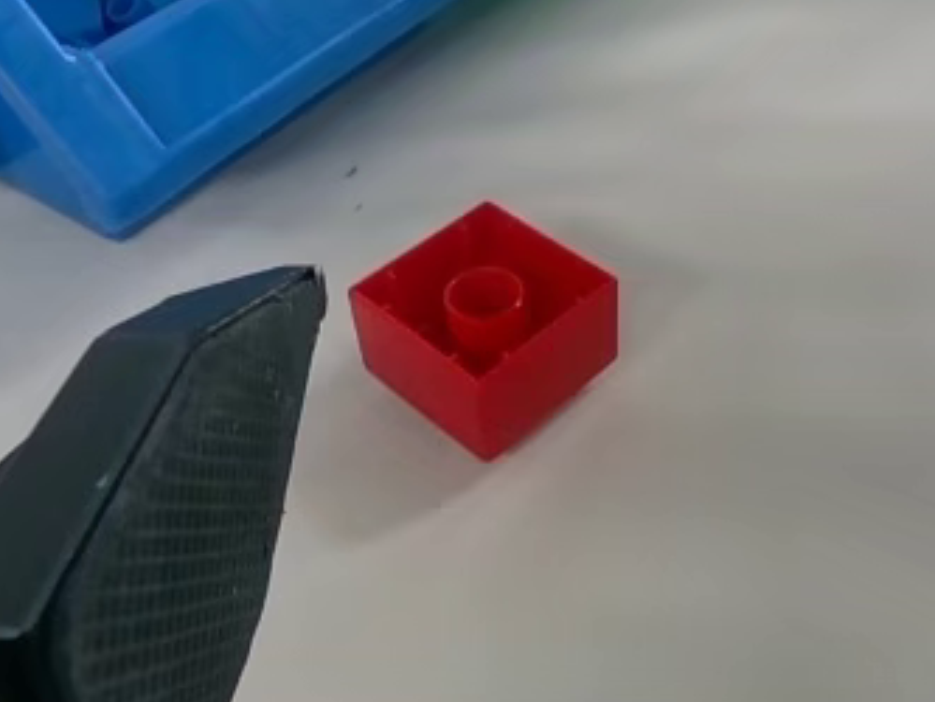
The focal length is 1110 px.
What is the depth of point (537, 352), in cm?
17.2
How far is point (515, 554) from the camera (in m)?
0.165
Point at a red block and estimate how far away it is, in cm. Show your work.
Position in the image: (484, 321)
Endpoints: (404, 398), (563, 247)
Span in pixels = sqrt((563 - 404)^2 + (398 - 247)^2) = 219 px
Real span ≈ 3.6 cm
Depth = focal length * real span / span in pixels = 1110 * 3.6 / 219 = 18.2 cm
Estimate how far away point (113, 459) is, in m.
0.065
